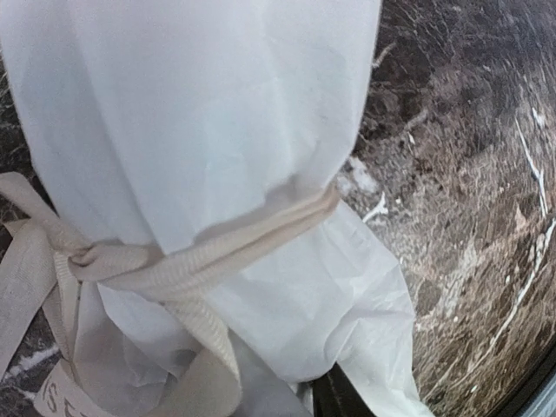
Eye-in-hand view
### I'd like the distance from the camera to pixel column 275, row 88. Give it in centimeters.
9.9 cm

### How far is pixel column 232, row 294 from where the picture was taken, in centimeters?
8.5 cm

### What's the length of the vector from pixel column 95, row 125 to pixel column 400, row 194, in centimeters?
12.0 cm

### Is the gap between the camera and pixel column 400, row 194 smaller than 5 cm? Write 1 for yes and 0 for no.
0

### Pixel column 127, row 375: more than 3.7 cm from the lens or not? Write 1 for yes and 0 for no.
1

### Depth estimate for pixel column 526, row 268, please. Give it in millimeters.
137 mm

